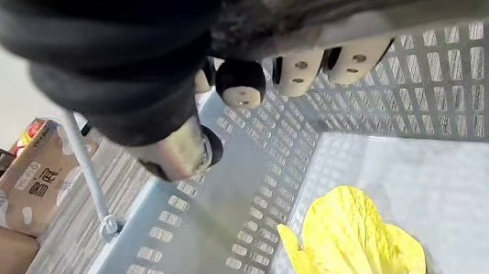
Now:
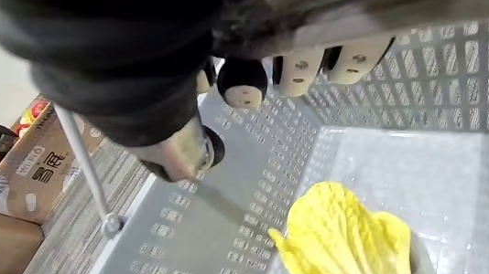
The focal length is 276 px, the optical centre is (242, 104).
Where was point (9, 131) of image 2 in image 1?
[7, 153]
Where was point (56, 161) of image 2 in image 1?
[50, 176]
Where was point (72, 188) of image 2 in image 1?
[65, 201]
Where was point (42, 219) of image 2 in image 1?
[37, 232]
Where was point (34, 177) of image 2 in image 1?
[30, 191]
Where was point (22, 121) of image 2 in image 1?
[19, 144]
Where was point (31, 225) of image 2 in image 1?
[27, 237]
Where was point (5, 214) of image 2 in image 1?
[4, 226]
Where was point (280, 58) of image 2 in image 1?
on the gripper
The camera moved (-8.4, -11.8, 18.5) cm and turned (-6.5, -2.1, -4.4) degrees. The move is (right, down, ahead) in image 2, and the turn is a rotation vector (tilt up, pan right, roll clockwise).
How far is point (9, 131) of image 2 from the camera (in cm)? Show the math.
In image 1: (7, 153)
Lens distortion: small
Without the rotation = (7, 153) rotated by (6.5, 2.1, 4.4) degrees = (24, 103)
Parallax in y = 103 − 131 = -28 px
Pixels from centre = 103 − 104 = -1 px
Depth = (focal length × move down − pixels from centre × move ahead) ÷ parallax = (276 × (-11.8) − (-1) × 18.5) ÷ (-28) = (-3256.8 − (-18.5)) ÷ (-28) = -3238.3 ÷ (-28) = 115.7 cm
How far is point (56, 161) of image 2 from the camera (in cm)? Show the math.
In image 1: (50, 176)
Lens distortion: small
Without the rotation = (50, 176) rotated by (6.5, 2.1, 4.4) degrees = (65, 128)
Parallax in y = 128 − 161 = -33 px
Pixels from centre = 128 − 104 = 24 px
Depth = (focal length × move down − pixels from centre × move ahead) ÷ parallax = (276 × (-11.8) − 24 × 18.5) ÷ (-33) = (-3256.8 − 444) ÷ (-33) = -3700.8 ÷ (-33) = 112.1 cm
